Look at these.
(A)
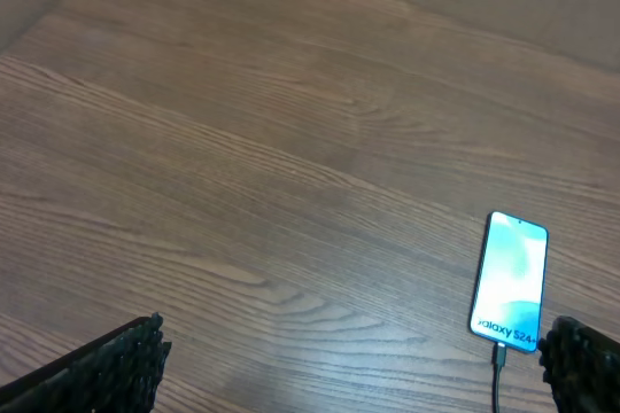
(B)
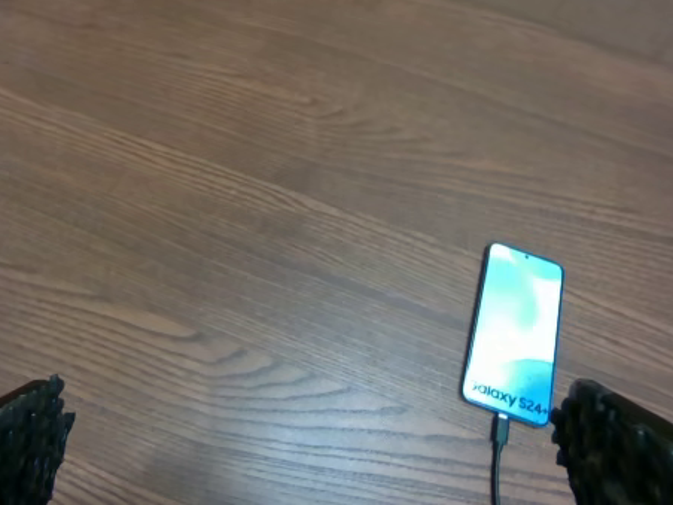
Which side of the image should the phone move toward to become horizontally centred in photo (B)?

left

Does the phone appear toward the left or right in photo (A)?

right

